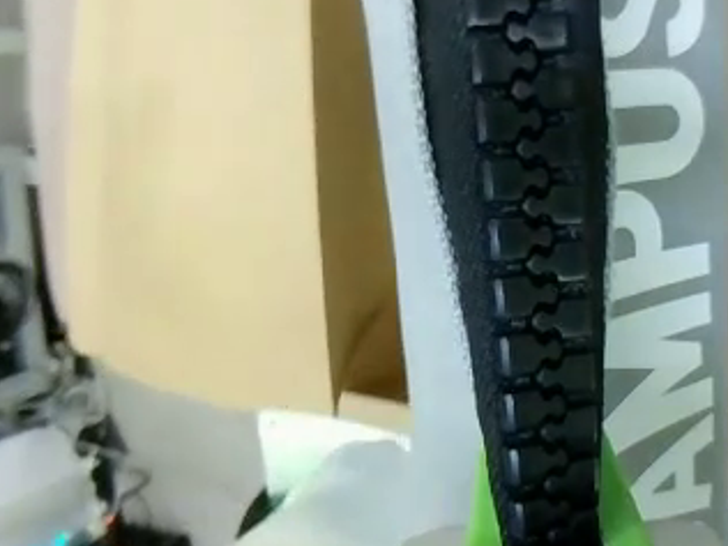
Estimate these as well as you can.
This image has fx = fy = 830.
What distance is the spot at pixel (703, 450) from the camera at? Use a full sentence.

The camera depth at the spot at pixel (703, 450) is 14.1cm.

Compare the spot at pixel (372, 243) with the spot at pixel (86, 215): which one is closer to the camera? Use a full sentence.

Between the spot at pixel (86, 215) and the spot at pixel (372, 243), the nearer to the camera turns out to be the spot at pixel (372, 243).

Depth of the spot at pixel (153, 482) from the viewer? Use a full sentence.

The estimated depth of the spot at pixel (153, 482) from the camera is 222.2cm.

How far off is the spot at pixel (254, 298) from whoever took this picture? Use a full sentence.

The spot at pixel (254, 298) sits 36.3cm from the camera.

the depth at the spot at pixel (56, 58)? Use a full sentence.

Along the camera's viewing axis, the spot at pixel (56, 58) is 55.6cm out.

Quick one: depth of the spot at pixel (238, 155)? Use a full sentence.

The spot at pixel (238, 155) has a depth from the camera of 35.5cm.

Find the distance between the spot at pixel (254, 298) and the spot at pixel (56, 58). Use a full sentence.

A string stretched from the spot at pixel (254, 298) to the spot at pixel (56, 58) would measure 30.5cm.

